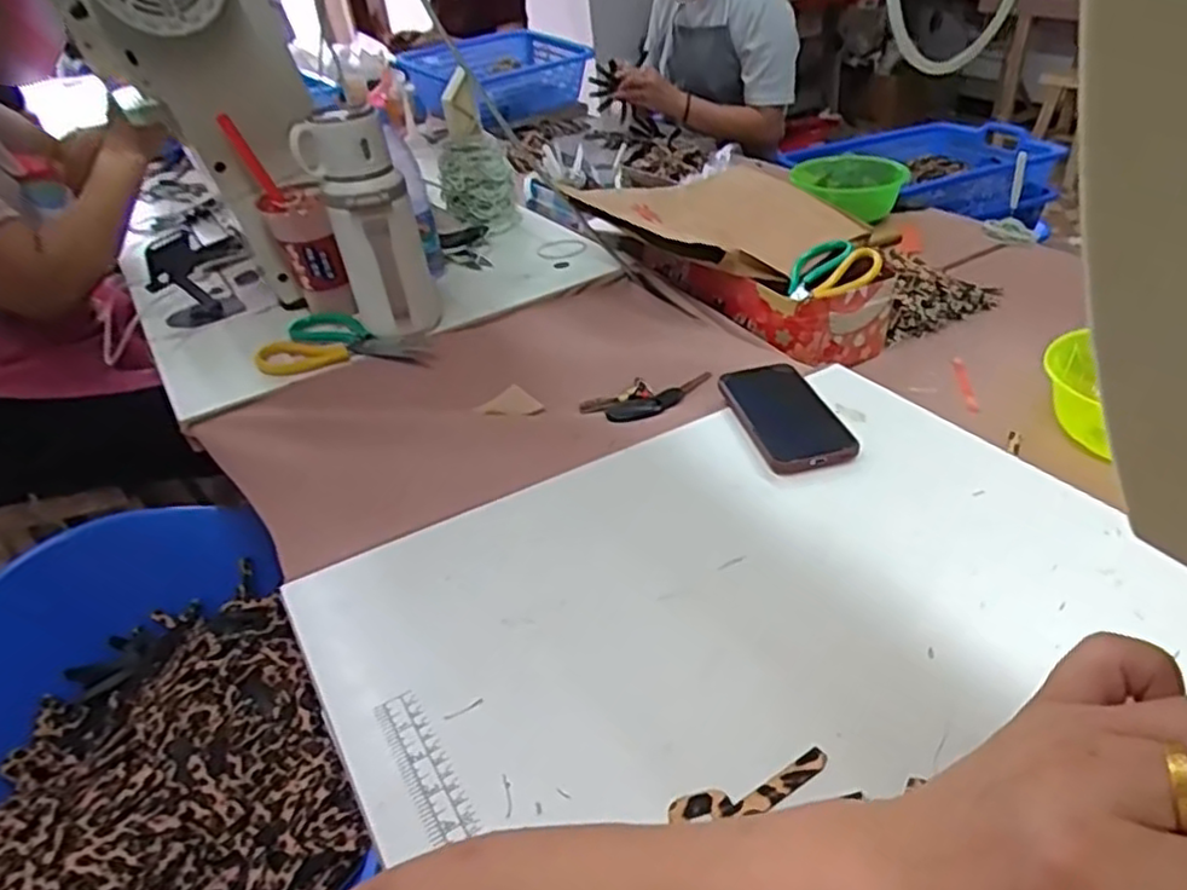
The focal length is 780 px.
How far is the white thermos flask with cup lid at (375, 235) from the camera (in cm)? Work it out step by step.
Opposite edges: (326, 112), (415, 334)
Physical size across the view ≈ 24.1 cm
Size in the image = sqrt((415 - 326)^2 + (334 - 112)^2) = 239 px
Depth = focal length * physical size / size in the image = 780 * 24.1 / 239 = 78.7 cm
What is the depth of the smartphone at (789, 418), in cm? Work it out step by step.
Opposite edges: (718, 379), (857, 455)
Physical size across the view ≈ 13.9 cm
Size in the image = sqrt((857 - 718)^2 + (455 - 379)^2) = 158 px
Depth = focal length * physical size / size in the image = 780 * 13.9 / 158 = 68.6 cm
